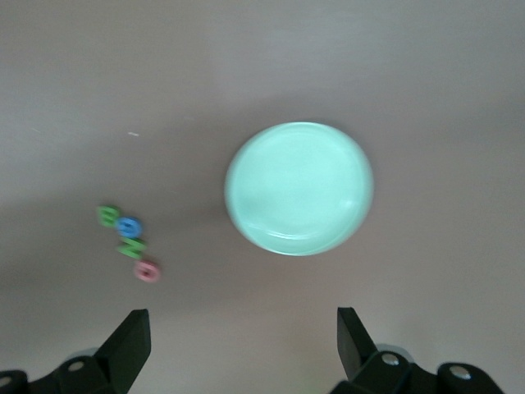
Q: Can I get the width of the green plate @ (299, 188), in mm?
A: 213 millimetres.
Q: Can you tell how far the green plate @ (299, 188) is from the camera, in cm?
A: 46.9 centimetres.
